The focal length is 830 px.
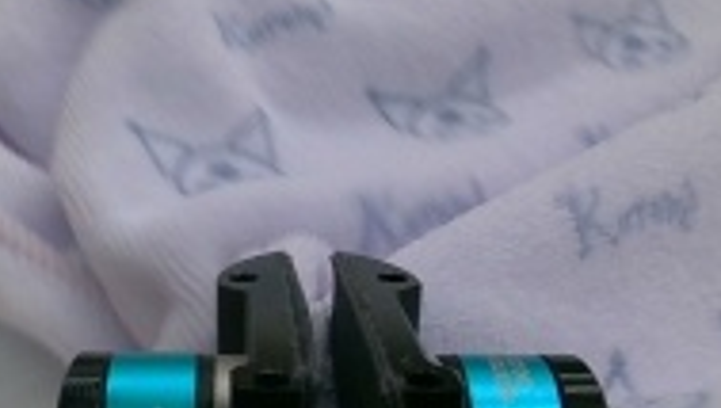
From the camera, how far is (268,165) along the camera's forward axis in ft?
0.469

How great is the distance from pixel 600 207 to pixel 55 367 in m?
0.102

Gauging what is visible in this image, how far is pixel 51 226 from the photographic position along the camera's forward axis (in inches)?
5.15

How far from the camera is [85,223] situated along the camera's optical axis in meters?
0.120

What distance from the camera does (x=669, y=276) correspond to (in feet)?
0.476

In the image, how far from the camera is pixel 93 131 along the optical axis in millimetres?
131

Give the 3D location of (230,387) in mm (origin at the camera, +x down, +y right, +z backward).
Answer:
(17, -12, -77)

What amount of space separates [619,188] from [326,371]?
2.93 inches

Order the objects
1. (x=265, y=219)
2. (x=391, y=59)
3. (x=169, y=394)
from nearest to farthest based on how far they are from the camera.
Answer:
(x=169, y=394) → (x=265, y=219) → (x=391, y=59)

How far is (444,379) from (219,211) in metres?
0.056

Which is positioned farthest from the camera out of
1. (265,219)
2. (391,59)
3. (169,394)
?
(391,59)

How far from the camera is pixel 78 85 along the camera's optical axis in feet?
0.454

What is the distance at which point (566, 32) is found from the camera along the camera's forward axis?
192 millimetres

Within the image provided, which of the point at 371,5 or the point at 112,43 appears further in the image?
the point at 371,5

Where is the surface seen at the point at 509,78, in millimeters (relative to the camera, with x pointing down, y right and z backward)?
(-26, 30, -182)

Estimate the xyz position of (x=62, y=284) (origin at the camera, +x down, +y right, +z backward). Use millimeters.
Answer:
(13, -47, -126)

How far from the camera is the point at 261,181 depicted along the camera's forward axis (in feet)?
0.451

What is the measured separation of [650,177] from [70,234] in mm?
100

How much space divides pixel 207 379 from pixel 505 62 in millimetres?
122

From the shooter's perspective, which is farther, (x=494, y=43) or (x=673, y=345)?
(x=494, y=43)

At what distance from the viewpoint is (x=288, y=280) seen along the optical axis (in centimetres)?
9.5

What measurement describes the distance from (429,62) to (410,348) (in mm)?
102

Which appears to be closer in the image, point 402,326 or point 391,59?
point 402,326
